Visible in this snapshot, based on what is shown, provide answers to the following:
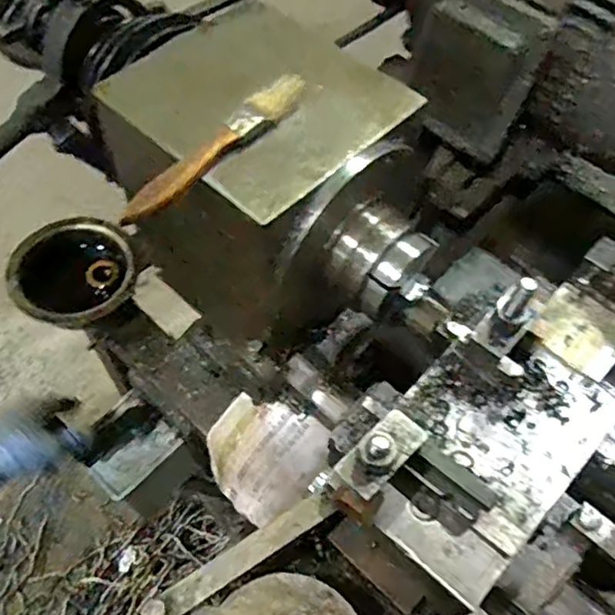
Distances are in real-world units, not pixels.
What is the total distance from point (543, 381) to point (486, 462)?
7.3 centimetres

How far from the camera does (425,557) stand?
13.93 inches

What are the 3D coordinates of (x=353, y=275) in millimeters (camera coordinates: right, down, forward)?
(31, -21, 418)

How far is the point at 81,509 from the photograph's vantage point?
49.15 inches

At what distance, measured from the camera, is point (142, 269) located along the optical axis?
63.8cm

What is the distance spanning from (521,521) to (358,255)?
19.5 centimetres

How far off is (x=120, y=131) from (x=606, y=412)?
402mm

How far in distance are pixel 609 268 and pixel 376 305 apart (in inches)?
8.59

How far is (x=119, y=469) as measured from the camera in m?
0.637

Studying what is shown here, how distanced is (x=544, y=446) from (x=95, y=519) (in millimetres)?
1089

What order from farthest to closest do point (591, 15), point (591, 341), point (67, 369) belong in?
point (67, 369) → point (591, 15) → point (591, 341)

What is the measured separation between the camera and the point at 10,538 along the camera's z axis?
122.0cm

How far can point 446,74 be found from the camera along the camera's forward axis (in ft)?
1.911

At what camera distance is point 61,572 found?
3.832 ft

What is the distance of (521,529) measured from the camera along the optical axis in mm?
362

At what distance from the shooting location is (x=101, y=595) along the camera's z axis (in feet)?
3.748

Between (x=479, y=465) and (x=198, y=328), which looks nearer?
(x=479, y=465)

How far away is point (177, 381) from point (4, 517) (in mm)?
847

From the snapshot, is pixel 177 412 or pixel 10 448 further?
pixel 177 412

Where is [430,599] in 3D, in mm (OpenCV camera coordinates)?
(78, 185, 379)

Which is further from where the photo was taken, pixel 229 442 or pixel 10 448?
pixel 229 442

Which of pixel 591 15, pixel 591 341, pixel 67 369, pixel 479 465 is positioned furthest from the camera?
pixel 67 369

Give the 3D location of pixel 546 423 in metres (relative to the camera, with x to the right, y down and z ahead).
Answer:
(0.157, 0.077, 0.401)
